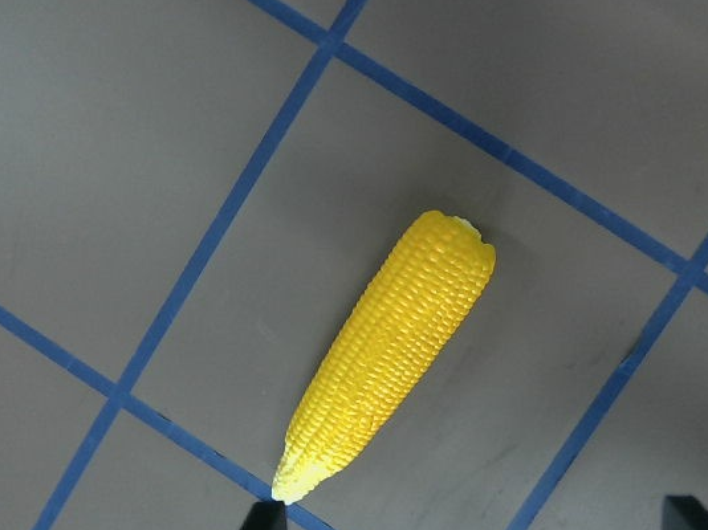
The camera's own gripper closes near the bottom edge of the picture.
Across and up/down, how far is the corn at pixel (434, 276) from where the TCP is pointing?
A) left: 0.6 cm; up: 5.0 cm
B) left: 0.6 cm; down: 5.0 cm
A
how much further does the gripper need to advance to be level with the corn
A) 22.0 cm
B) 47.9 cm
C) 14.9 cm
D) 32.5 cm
C
